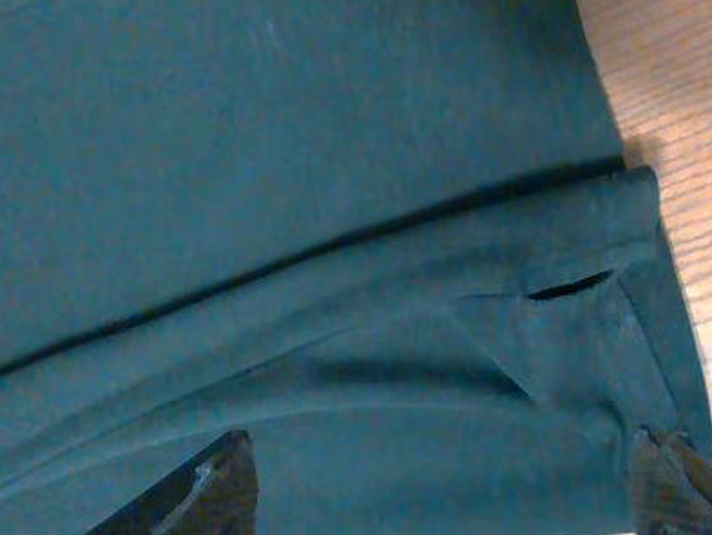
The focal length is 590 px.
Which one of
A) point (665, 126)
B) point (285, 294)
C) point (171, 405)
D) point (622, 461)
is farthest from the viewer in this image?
point (171, 405)

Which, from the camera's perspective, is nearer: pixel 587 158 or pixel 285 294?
pixel 587 158

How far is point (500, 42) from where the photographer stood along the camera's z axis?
0.222 metres

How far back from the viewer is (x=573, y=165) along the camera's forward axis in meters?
0.219

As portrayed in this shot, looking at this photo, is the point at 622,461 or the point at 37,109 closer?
the point at 622,461

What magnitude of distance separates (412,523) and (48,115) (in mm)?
248

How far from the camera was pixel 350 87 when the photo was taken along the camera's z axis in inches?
9.56

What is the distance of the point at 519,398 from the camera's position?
0.779 feet

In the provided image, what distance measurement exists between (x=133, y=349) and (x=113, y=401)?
2.9 cm

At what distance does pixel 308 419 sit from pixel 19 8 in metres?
0.227

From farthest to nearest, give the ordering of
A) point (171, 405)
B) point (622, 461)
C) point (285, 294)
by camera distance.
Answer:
1. point (171, 405)
2. point (285, 294)
3. point (622, 461)

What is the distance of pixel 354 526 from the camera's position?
26.9 centimetres

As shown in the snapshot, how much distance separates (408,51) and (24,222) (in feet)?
0.655

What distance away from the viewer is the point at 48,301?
0.303 meters

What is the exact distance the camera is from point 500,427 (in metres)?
0.241

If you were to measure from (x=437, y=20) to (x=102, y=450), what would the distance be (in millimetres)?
253

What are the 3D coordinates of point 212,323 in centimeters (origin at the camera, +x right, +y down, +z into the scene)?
(-6.3, 2.5, 27.7)

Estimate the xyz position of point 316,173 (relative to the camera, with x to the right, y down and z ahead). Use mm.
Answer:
(-16, -40, 252)

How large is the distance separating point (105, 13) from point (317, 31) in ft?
0.324

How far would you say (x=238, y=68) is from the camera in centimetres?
25.7

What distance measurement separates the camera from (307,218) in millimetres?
256

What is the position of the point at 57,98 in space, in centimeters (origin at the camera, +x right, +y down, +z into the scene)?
(-13.4, -7.7, 28.6)

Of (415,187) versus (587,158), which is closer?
(587,158)
